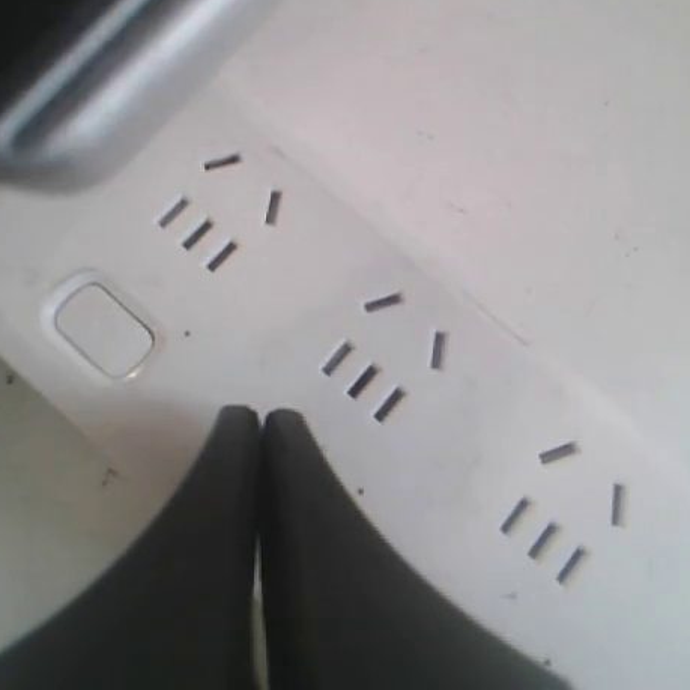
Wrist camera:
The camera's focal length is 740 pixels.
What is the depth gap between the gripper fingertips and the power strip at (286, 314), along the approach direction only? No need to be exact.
approx. 0.03 metres
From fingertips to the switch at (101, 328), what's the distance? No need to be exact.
approx. 0.04 metres
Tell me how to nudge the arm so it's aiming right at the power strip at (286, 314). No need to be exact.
0.00 metres to the right, 0.02 metres up
